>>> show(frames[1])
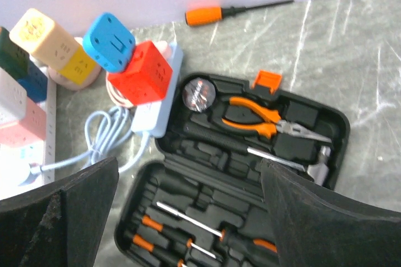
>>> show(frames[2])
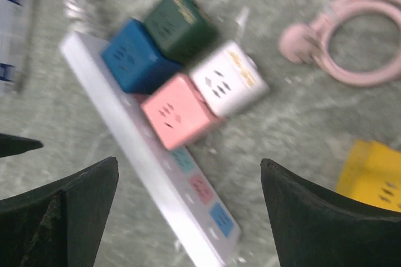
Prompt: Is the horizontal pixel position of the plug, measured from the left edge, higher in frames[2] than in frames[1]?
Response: Yes.

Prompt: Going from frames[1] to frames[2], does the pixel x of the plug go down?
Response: No.

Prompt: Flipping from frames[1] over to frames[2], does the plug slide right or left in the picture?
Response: Right.

